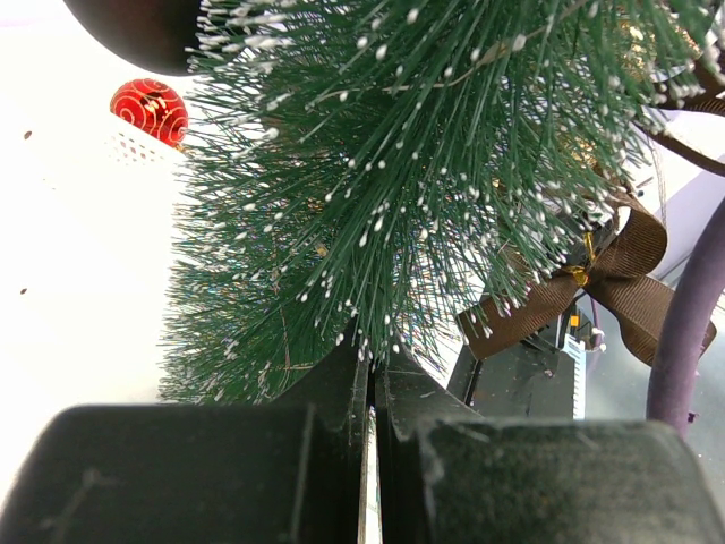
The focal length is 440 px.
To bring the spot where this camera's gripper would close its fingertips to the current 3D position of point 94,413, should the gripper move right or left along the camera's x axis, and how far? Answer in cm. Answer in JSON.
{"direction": "left", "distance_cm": 2.2}

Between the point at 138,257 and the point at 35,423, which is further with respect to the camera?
the point at 138,257

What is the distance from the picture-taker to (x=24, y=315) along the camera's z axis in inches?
12.84

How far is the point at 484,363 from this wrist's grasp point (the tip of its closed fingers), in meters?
0.372

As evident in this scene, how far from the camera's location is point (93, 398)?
0.306m

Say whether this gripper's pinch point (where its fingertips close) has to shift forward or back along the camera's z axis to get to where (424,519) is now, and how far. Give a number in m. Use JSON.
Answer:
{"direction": "back", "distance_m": 0.116}

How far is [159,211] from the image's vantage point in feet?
1.483

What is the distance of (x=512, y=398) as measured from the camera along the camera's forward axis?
0.466m

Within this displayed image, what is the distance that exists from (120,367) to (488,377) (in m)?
0.350

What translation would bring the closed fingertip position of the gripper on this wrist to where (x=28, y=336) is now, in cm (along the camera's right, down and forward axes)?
(-24.7, 2.7, 16.8)

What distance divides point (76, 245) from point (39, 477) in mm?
425

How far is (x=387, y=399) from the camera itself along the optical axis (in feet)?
0.264

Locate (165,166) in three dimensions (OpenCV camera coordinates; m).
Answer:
(-0.232, -0.122, 0.504)

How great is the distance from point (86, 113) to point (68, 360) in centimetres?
33.5

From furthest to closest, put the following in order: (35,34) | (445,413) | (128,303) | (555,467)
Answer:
(35,34) → (128,303) → (445,413) → (555,467)

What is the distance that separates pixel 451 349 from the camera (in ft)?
1.599

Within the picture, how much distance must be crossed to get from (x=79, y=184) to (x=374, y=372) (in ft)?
1.495

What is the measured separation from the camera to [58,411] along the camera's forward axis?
292 mm

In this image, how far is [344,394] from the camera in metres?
0.083

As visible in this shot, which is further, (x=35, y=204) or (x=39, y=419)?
(x=35, y=204)

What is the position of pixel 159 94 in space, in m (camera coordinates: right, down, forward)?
(-0.226, -0.192, 0.473)

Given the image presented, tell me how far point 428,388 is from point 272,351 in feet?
0.226

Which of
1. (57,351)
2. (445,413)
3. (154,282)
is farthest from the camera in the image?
(154,282)

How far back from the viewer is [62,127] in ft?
1.573

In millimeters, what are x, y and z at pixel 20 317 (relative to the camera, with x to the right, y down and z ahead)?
(-257, 33, 324)

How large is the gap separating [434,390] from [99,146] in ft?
1.729
